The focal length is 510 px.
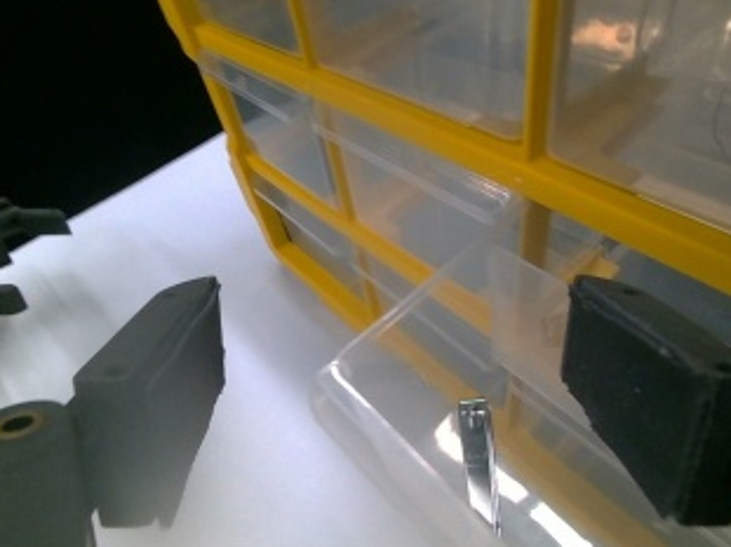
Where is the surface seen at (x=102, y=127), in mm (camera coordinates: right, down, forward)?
(-560, -310, 1065)

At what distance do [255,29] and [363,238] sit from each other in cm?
12.6

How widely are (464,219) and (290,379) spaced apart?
21.9cm

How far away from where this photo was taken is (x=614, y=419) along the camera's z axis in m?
0.087

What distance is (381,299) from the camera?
35.0 centimetres

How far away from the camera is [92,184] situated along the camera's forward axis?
3.575ft

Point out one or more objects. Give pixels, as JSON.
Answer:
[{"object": "small metal nail clipper", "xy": [478, 456]}]

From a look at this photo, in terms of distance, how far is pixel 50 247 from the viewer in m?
0.550

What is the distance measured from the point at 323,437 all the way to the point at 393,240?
0.150m

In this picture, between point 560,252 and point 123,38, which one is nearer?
point 560,252

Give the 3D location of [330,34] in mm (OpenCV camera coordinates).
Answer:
(-15, -100, 214)

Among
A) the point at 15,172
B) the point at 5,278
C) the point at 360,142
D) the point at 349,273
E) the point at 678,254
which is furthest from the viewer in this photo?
the point at 15,172

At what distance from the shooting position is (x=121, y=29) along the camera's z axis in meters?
1.018

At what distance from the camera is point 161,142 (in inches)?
46.36

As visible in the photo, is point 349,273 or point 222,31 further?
point 349,273

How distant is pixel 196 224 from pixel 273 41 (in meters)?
0.313

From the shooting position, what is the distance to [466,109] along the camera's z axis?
6.97 inches

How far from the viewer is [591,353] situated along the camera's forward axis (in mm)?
92
